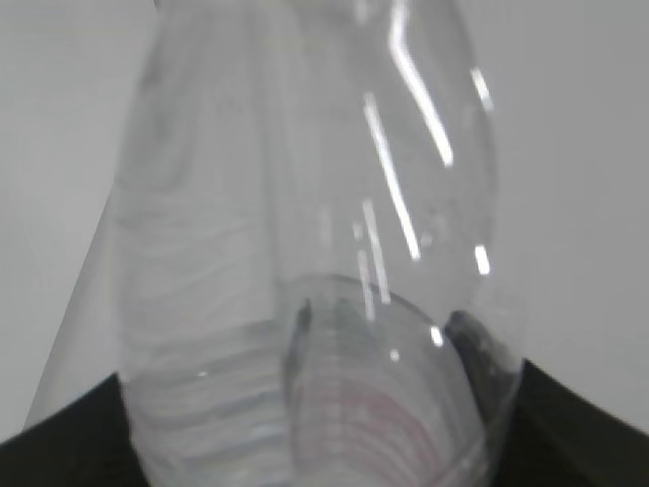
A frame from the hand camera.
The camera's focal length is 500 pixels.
how far is the surface at (584, 335) from the surface at (623, 289) in real life
Report lengths in millimetres. Roughly is fine. Spell it out. -> forty-three millimetres
please estimate depth for the surface at (491, 37)
Report lengths in millimetres. Roughly is fine. Spell it out. -> four hundred seventeen millimetres
So how far away from us is the surface at (87, 17) in this picture (millimetres)? Roughly is fine. Spell it out. -> six hundred twenty-six millimetres
Please give distance of the surface at (491, 37) from the surface at (588, 111). Report lengths in millimetres. Roughly is fine. Spell it out. -> one hundred millimetres
Is the surface at (598, 352) in excess of 220 millimetres from the lens? -> yes
